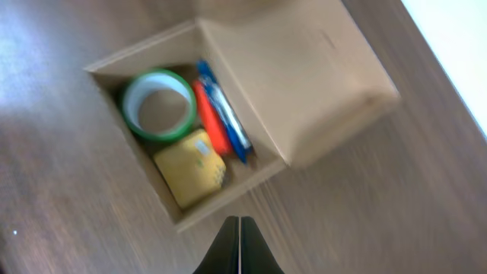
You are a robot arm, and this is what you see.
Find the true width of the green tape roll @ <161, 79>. I'd say 3.5 inches.
